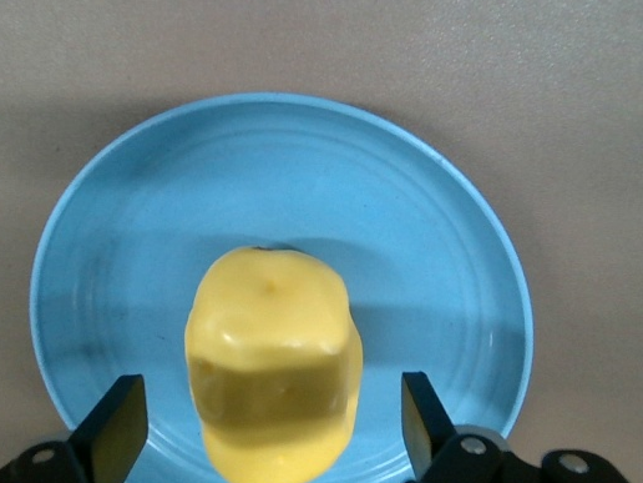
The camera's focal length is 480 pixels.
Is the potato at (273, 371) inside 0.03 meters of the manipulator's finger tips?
yes

